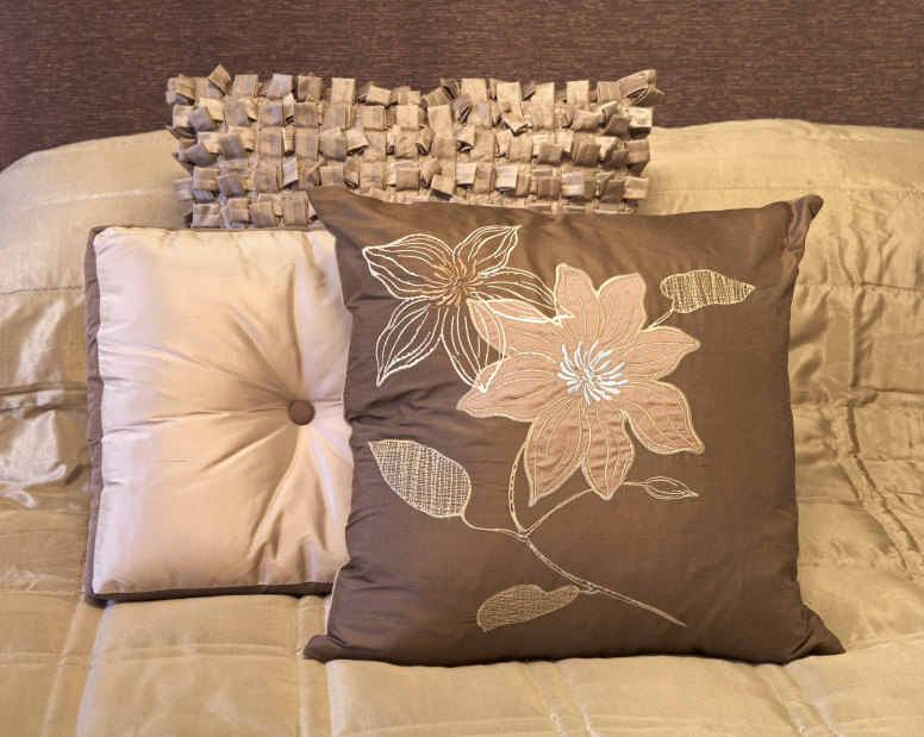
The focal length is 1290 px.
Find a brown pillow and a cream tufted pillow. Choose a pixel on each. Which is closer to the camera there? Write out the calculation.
Brown pillow: at (567, 436), depth ≈ 114.1 cm
Cream tufted pillow: at (217, 413), depth ≈ 125.7 cm
Compare the depths: 114.1 < 125.7
Answer: brown pillow
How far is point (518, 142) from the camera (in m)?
1.391
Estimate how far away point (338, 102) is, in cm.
140.6
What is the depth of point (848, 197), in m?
1.554
